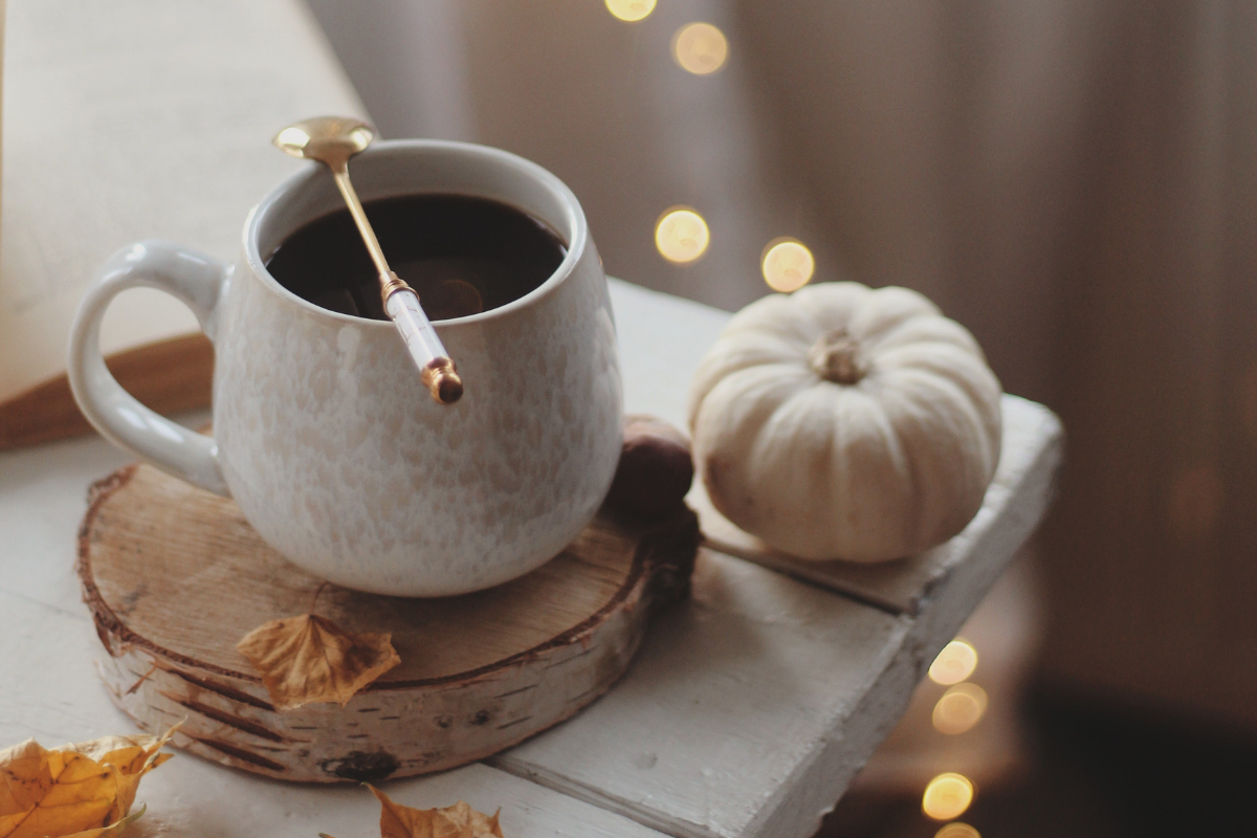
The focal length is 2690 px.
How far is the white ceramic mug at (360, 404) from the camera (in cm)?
66.0
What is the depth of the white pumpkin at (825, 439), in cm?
72.6
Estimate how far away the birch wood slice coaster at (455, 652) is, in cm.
68.8
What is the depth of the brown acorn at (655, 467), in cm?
71.8
